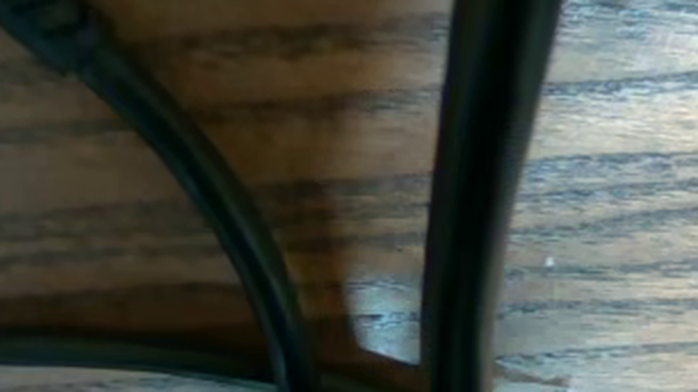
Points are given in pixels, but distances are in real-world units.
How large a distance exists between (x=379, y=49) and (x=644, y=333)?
0.049 m

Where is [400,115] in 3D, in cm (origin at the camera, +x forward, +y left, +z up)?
(7.8, -0.6, 0.9)

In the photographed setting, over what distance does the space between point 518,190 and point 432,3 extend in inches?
0.91

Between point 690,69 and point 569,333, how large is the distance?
1.38 inches

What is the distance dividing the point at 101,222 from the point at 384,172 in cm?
3.1

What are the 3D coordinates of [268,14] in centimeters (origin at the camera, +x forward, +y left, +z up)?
(7.4, 0.8, 1.8)

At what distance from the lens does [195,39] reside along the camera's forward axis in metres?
0.075

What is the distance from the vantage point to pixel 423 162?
8.1 centimetres

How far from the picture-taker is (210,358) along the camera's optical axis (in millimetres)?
90

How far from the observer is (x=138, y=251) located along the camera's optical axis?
85mm

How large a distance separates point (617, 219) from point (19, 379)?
2.88 inches

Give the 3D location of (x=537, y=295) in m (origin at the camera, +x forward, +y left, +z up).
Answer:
(0.088, -0.023, -0.012)

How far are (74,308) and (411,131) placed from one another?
44 millimetres

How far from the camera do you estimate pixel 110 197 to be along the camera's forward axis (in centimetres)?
8.2

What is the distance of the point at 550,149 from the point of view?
0.080 meters

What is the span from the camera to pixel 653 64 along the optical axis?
76 millimetres

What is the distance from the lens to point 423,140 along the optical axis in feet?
0.261

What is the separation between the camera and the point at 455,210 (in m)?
0.082
